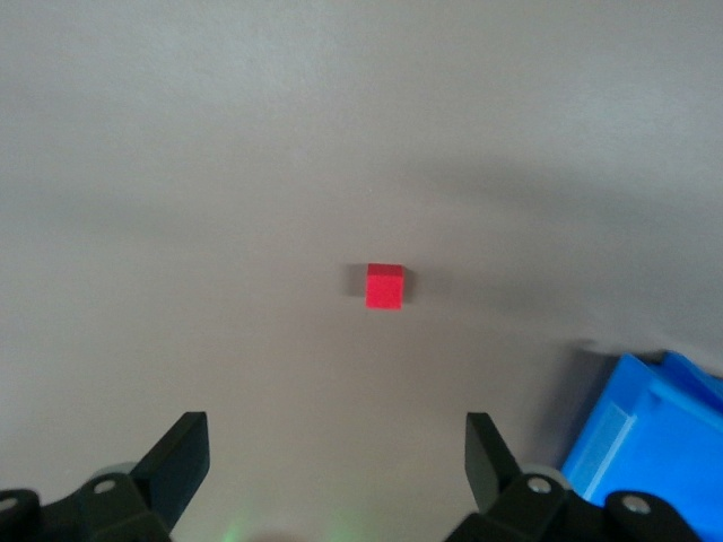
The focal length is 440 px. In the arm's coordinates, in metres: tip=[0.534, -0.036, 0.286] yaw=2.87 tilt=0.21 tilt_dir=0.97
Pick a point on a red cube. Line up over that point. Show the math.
Red cube: pixel (384, 286)
Spot straight below the gripper: (373, 256)
Error right in the picture ≈ 0.012 m
Error up in the picture ≈ -0.021 m
Picture right, in the arm's axes = (cos(yaw), sin(yaw)) = (cos(2.87), sin(2.87)) = (-0.963, 0.268)
Picture up, in the arm's axes = (-sin(yaw), cos(yaw)) = (-0.268, -0.963)
Move = error right × picture right + error up × picture up = 0.012 × (-0.963, 0.268) + (-0.021) × (-0.268, -0.963) = (-0.006, 0.023) m
Target = tip + move = (0.534, -0.036) + (-0.006, 0.023) = (0.528, -0.013) m
Distance to move = √((-0.006)² + 0.023²) = 0.024 m
Already lined up (within 0.02 m)? 0.024 ≥ 0.02, so no
